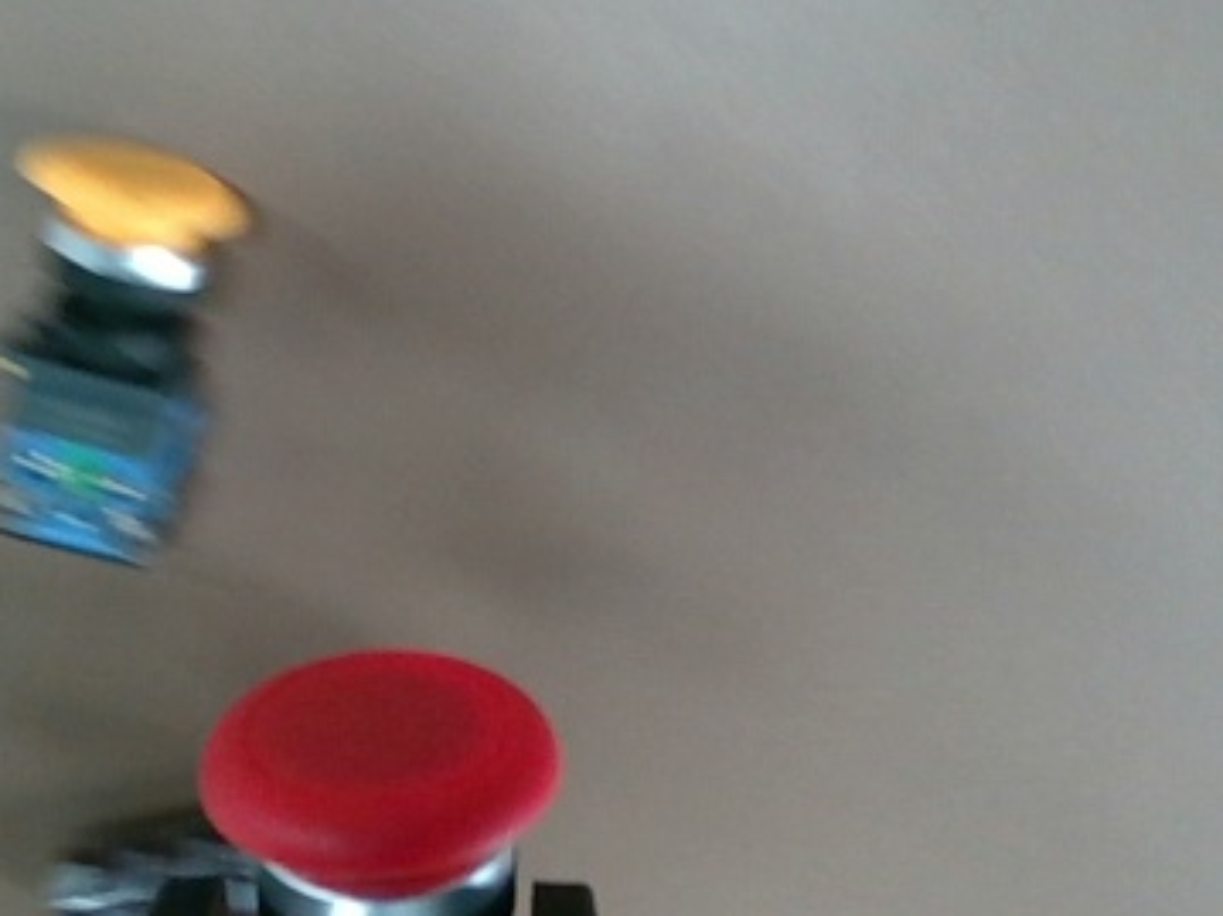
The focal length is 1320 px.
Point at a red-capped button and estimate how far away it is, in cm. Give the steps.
Location: (376, 771)
Opposite edges: (202, 774), (556, 774)
Size in pixels = 556 - 202 = 354 px
Actual size ~ 3.9 cm
Distance from the camera = focal length * actual size / size in pixels = 1320 * 3.9 / 354 = 14.5 cm
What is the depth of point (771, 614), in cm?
30.6
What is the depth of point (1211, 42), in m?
0.26
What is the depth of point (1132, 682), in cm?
31.2
